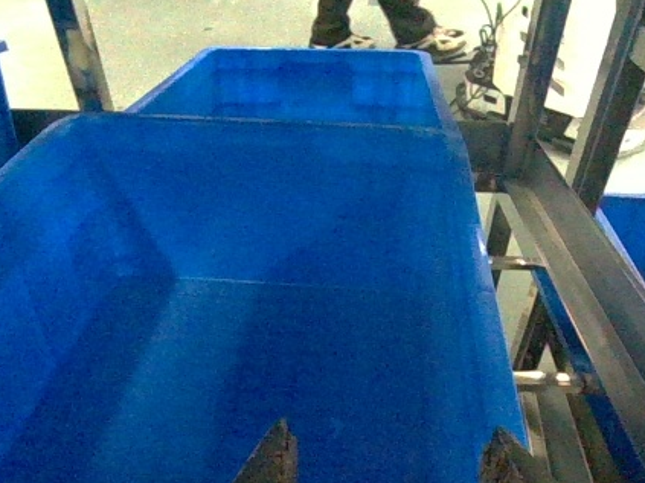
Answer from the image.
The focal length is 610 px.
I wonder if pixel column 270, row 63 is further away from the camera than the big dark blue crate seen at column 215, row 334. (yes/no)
yes
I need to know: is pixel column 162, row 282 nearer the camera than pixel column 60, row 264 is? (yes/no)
no
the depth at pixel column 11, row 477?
40.5 cm
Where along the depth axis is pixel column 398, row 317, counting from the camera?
54.2 cm
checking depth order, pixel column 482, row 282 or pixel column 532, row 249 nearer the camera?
pixel column 482, row 282
